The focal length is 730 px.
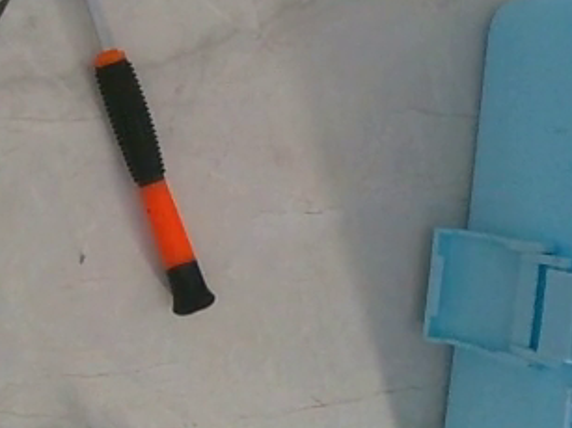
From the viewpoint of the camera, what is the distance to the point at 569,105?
28.3 centimetres

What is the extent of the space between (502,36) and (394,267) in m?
0.11

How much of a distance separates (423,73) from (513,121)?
41mm

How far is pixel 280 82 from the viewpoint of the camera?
0.28 meters

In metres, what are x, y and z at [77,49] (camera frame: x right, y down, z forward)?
(-0.070, -0.055, 0.238)

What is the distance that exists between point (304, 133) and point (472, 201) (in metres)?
0.09

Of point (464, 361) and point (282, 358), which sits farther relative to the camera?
point (464, 361)

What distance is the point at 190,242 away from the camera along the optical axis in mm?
267

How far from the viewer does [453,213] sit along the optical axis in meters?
0.33

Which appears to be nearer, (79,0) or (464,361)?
(79,0)

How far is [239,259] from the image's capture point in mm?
278

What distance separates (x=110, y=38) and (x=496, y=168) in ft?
0.56

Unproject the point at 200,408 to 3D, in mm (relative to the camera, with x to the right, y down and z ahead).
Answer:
(-33, 74, 276)

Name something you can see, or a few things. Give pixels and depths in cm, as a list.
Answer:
- orange-and-black screwdriver (142,172): 24.5 cm

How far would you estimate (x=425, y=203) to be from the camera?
321mm

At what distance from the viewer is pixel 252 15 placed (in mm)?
270

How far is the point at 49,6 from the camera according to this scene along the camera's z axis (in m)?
0.23
